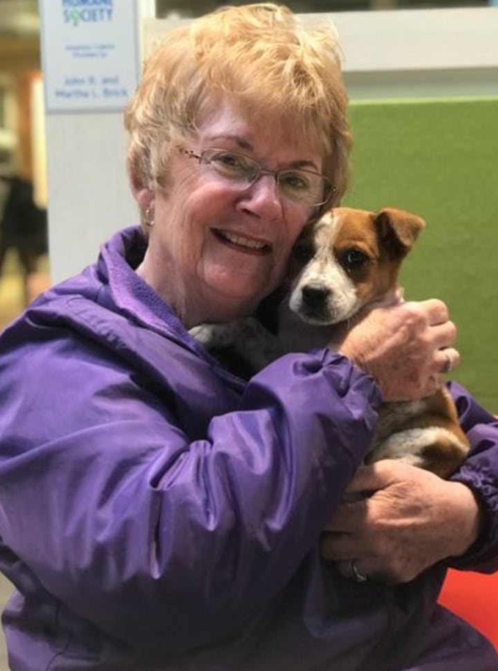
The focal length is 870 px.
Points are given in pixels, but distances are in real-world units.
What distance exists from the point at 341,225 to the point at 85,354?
46cm

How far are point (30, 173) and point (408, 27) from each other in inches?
45.6

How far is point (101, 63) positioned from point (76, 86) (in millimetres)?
90

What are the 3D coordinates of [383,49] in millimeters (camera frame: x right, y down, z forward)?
(331, -704, 2154)

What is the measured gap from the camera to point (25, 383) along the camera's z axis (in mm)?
1043

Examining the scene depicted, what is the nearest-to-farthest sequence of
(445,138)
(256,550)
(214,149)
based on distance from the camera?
(256,550), (214,149), (445,138)

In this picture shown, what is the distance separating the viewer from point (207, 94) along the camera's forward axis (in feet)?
3.85

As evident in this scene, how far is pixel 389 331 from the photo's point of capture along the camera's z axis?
117cm

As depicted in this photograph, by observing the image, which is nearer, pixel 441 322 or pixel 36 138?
pixel 441 322

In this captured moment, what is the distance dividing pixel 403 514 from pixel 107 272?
51 cm

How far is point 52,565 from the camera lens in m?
0.97

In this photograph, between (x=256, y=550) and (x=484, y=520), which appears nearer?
(x=256, y=550)

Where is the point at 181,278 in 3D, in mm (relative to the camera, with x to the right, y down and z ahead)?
(-95, -81, 1230)

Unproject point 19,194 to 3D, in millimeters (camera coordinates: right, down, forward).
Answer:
(-725, -447, 2755)

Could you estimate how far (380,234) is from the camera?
4.45 ft

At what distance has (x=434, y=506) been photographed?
1.18 m

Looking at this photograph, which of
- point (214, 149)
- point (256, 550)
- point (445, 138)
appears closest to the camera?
point (256, 550)

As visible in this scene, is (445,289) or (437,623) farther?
(445,289)

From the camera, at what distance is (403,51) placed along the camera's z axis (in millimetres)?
2158

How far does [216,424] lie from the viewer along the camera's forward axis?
1.02 meters

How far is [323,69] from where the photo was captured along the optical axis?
125 cm

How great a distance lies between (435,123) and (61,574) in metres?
1.54

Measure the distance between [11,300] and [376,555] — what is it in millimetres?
2033
